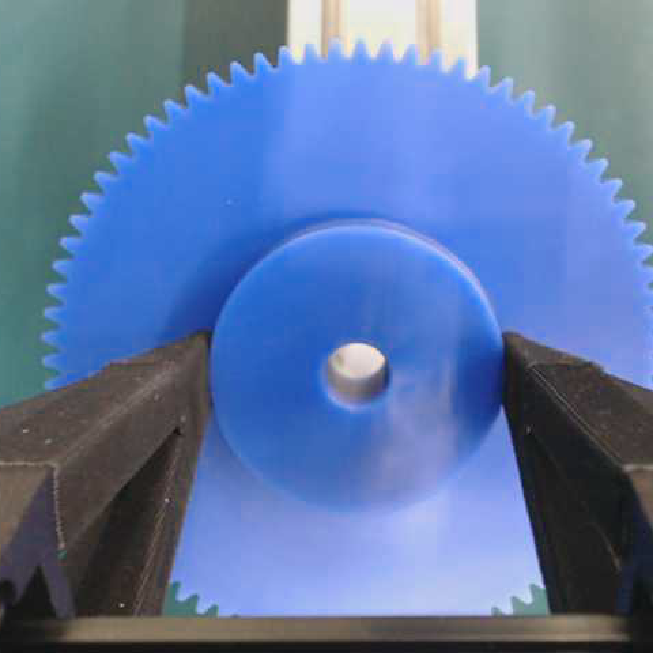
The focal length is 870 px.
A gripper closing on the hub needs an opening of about 5.2 cm.
